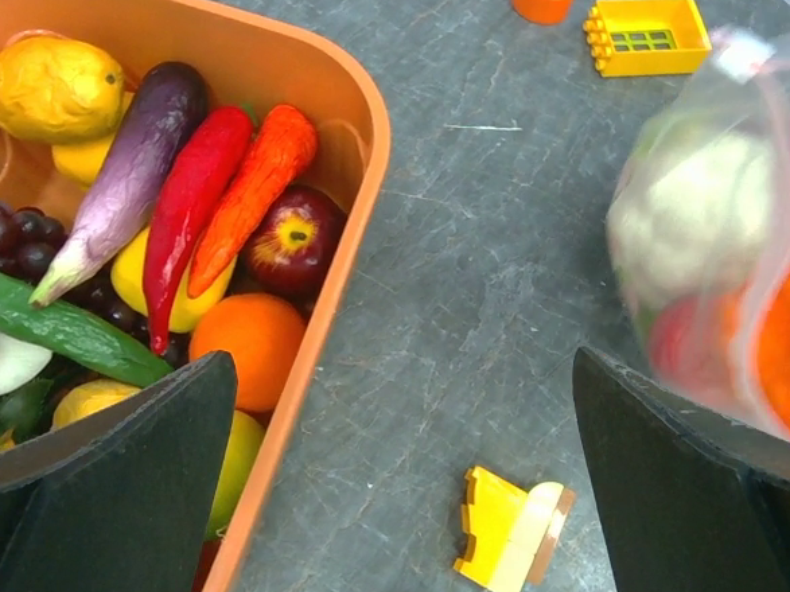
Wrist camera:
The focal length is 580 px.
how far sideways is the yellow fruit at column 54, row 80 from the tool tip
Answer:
It's 0.199 m to the left.
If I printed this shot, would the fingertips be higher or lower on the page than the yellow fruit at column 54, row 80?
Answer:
The fingertips are lower in the shot.
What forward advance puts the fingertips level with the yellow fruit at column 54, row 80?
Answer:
Still 0.221 m.
